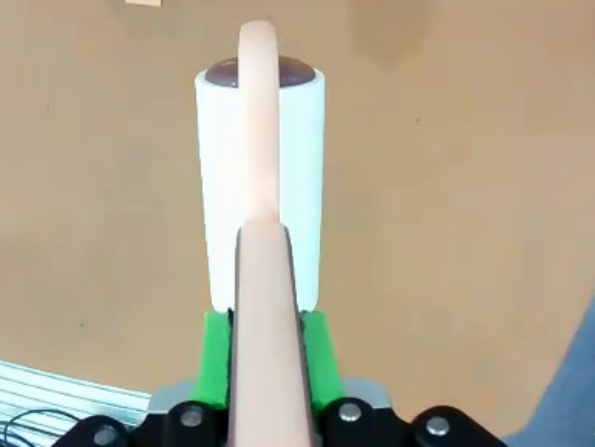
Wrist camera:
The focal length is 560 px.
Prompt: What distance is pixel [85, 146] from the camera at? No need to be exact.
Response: ~42 cm

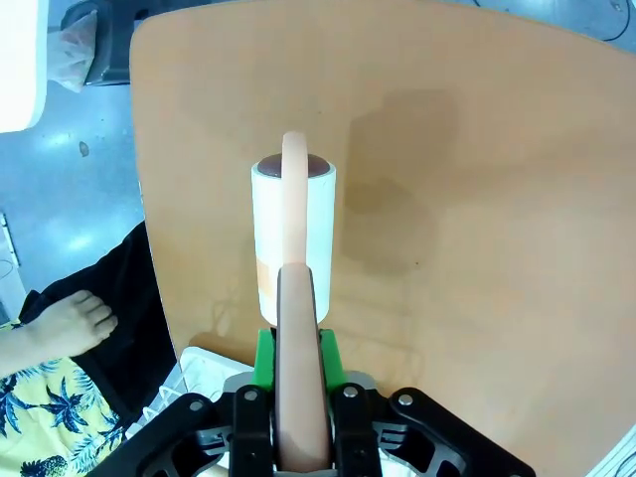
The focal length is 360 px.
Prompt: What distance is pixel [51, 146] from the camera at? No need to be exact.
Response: ~120 cm

